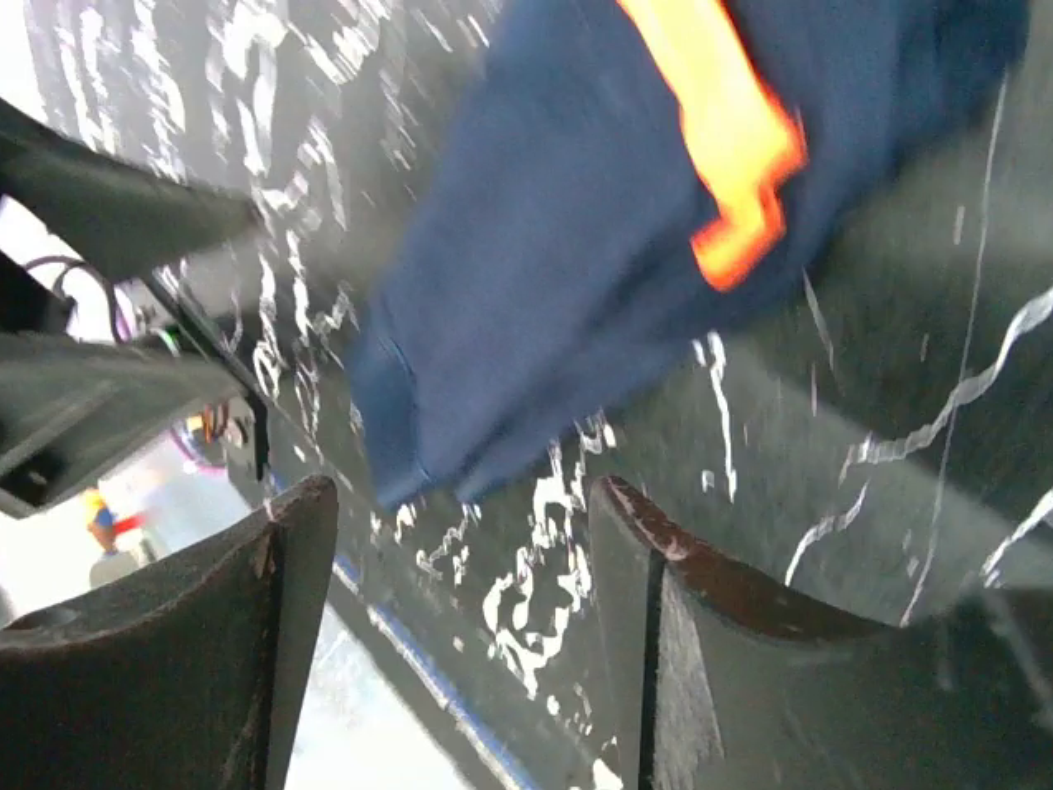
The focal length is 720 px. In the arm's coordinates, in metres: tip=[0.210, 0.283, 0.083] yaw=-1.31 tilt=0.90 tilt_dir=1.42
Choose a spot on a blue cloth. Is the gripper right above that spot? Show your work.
Blue cloth: at (541, 301)
Where the gripper would land: (668, 376)
Gap right in the image ≈ -0.033 m
Gap up in the image ≈ 0.015 m
Image right, in the arm's axes = (cos(yaw), sin(yaw)) = (cos(-1.31), sin(-1.31)) = (0.258, -0.966)
Image up, in the arm's axes = (-sin(yaw), cos(yaw)) = (0.966, 0.258)
Move = gap right * image right + gap up * image up = -0.033 * (0.258, -0.966) + 0.015 * (0.966, 0.258) = (0.006, 0.036) m
Target = tip + move = (0.210, 0.283) + (0.006, 0.036) = (0.216, 0.319) m
Distance to move = sqrt(0.006^2 + 0.036^2) = 0.036 m
Lined up (within 0.02 m)? 0.036 >= 0.02, so no
